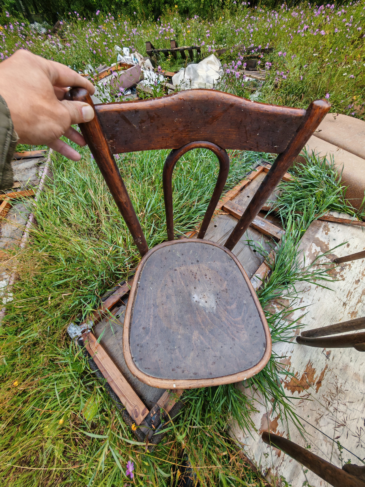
would the chair back post at pixel (109, 169) be more than 0.02 meters across
(yes/no)
Answer: Yes.
Which one is deeper in the image, the chair back post at pixel (109, 169) or the white plastic bag at pixel (199, 74)?
Answer: white plastic bag
